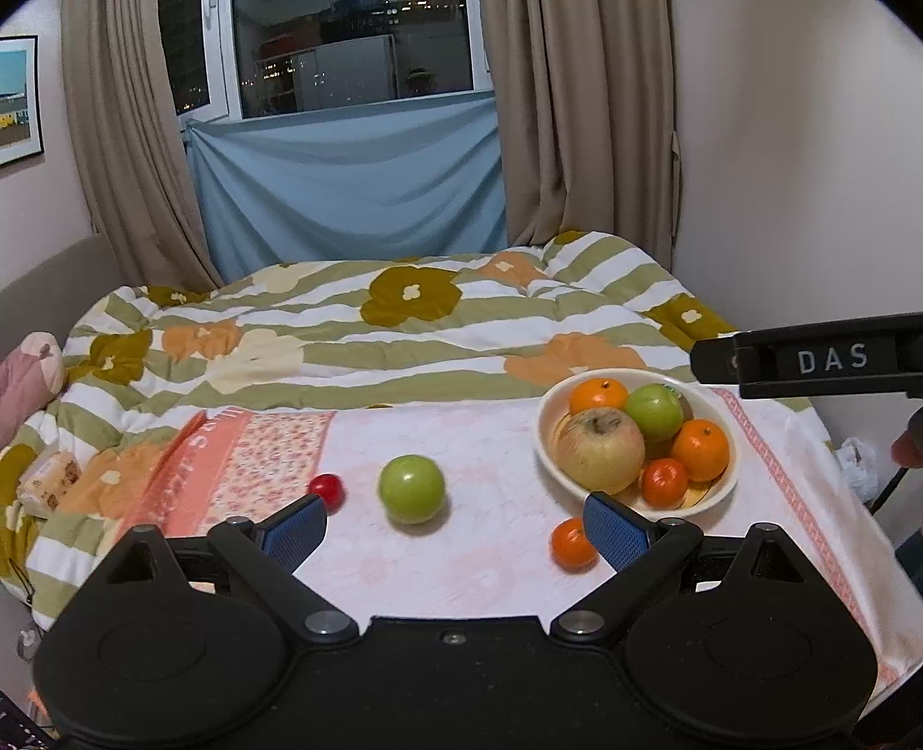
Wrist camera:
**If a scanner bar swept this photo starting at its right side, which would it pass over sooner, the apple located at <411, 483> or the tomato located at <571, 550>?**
the tomato

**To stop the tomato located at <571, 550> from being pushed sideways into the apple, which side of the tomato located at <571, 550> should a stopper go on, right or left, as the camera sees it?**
left

